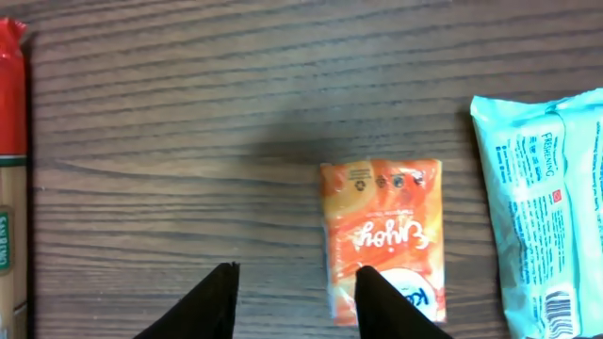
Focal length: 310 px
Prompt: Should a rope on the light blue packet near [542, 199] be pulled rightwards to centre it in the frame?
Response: No

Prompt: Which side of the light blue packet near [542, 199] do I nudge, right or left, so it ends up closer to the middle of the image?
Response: Right

